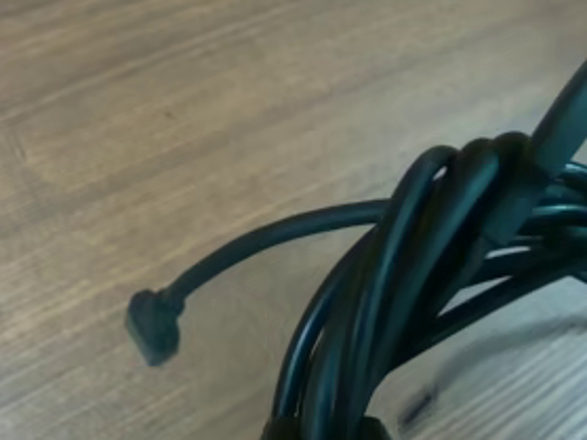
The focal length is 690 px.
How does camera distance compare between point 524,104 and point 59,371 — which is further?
point 524,104

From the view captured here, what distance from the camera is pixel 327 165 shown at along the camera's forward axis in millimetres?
369

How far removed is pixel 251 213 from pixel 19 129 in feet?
0.383

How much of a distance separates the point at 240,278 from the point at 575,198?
243 millimetres

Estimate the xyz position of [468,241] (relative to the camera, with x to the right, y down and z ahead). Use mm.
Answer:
(27, 3, 103)

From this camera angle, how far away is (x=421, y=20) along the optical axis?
41.0 centimetres

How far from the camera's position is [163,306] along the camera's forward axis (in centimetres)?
31.9

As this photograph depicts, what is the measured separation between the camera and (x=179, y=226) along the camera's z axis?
33.9 cm

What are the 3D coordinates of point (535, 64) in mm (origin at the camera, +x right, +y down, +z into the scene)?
(156, -100, 428)

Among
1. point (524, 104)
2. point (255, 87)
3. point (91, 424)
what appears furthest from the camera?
point (524, 104)

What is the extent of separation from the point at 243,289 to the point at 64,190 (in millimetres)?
97

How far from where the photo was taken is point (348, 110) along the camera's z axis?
38.1 centimetres

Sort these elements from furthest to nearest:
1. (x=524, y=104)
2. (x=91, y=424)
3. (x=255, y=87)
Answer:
(x=524, y=104)
(x=255, y=87)
(x=91, y=424)

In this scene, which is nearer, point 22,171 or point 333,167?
point 22,171

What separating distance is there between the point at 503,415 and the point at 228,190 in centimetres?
19.1

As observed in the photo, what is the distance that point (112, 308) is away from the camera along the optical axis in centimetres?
32.1

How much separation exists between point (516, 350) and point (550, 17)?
8.72 inches

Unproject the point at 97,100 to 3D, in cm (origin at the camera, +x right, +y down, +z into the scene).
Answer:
(-9.6, -5.9, 34.2)

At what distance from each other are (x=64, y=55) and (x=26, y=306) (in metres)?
0.124

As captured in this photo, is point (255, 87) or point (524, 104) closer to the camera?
point (255, 87)

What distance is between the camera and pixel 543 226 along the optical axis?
0.367 ft

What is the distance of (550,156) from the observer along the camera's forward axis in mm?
103

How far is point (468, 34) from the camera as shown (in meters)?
0.417
